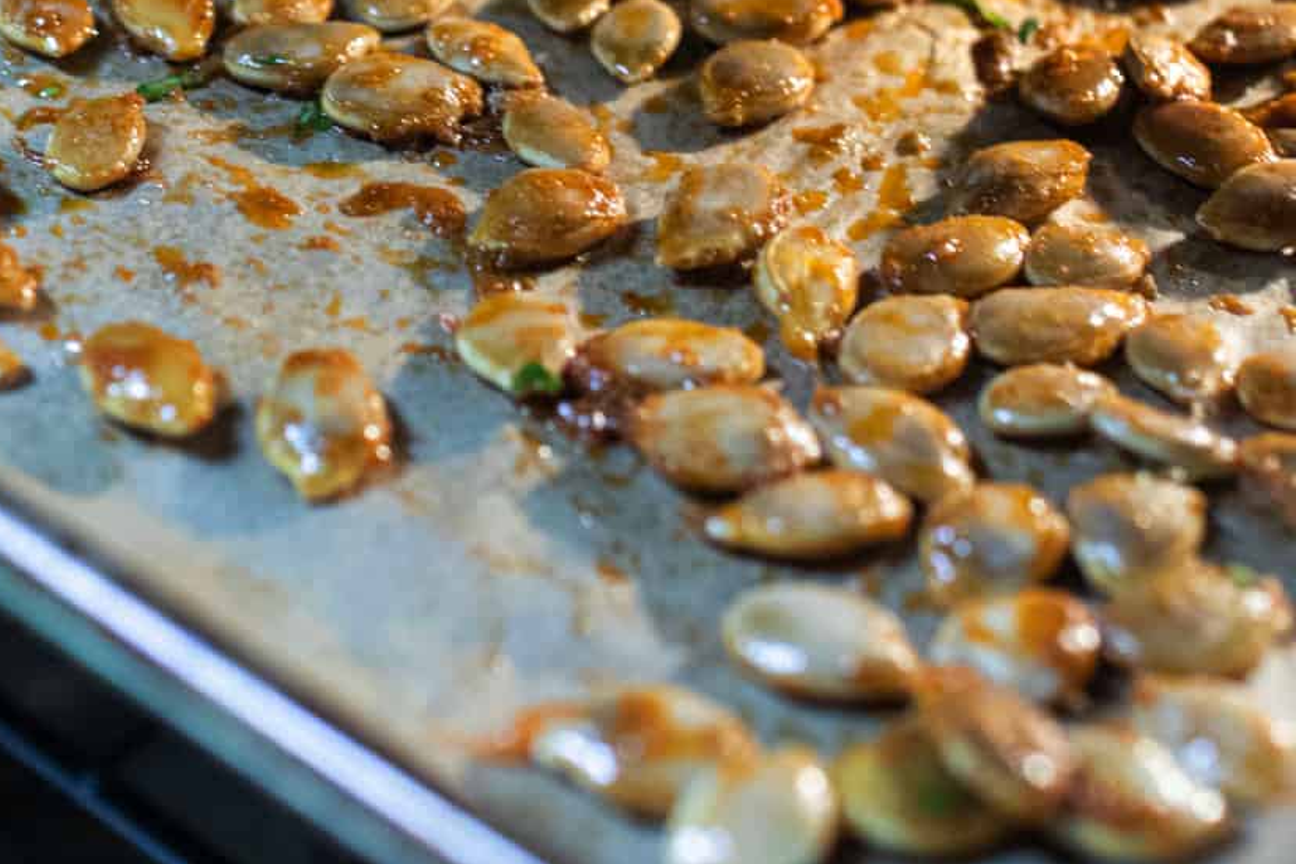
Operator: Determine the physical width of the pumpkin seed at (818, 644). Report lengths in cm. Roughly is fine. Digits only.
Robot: 1
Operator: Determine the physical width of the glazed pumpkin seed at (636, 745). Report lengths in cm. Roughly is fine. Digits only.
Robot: 1
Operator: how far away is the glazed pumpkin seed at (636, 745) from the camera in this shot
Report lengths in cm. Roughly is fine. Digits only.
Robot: 27
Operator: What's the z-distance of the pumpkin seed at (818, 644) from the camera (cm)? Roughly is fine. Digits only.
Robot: 28
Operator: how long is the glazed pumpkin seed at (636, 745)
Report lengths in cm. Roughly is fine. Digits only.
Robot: 2
